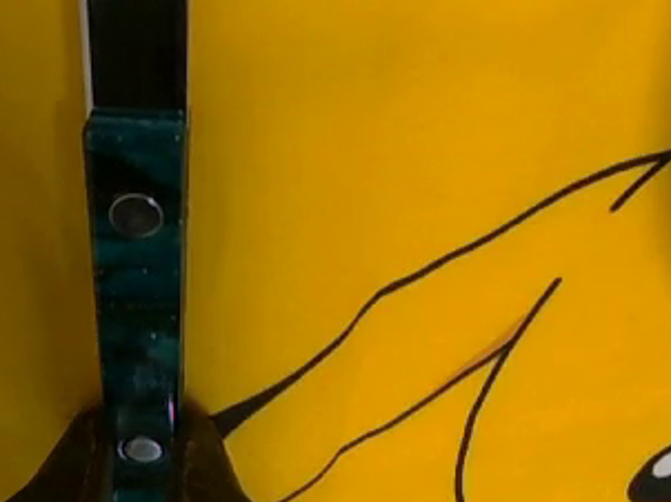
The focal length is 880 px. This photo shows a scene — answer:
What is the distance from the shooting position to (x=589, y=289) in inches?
6.25

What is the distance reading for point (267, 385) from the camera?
14.5cm

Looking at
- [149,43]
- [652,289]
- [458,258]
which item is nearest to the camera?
[149,43]

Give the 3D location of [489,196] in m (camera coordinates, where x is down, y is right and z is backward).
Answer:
(-0.008, 0.022, -0.136)

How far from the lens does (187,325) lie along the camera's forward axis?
0.13 metres

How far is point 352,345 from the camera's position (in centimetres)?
14.7

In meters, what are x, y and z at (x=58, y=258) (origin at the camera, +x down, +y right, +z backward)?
(0.001, -0.038, -0.116)

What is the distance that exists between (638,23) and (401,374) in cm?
6.5

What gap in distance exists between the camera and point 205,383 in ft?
0.46

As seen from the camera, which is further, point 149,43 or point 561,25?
point 561,25

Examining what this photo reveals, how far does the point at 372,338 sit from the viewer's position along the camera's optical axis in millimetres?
147

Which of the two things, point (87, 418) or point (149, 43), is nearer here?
point (149, 43)

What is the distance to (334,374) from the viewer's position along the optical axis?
0.15 m

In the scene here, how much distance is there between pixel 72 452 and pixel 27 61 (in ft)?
0.17

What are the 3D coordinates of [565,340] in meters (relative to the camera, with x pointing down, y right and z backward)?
(0.017, 0.041, -0.166)

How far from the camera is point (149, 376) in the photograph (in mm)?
123

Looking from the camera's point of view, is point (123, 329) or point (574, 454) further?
point (574, 454)

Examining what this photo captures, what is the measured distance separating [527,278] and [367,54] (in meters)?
0.05

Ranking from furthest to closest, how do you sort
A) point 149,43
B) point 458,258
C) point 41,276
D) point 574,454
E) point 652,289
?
point 574,454 → point 652,289 → point 458,258 → point 41,276 → point 149,43

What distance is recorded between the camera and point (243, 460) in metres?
0.16

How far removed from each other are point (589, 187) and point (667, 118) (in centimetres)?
1.4

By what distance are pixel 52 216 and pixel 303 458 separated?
7.3cm

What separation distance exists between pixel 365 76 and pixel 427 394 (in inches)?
2.66
